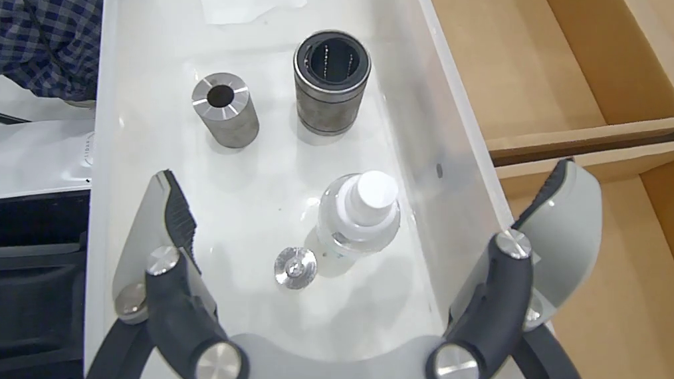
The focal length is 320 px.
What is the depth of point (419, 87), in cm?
22.2
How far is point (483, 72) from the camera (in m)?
0.305
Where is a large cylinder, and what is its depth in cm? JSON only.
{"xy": [332, 85], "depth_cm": 20.5}
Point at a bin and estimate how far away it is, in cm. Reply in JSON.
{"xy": [452, 90], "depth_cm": 18.1}
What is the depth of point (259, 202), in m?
0.244
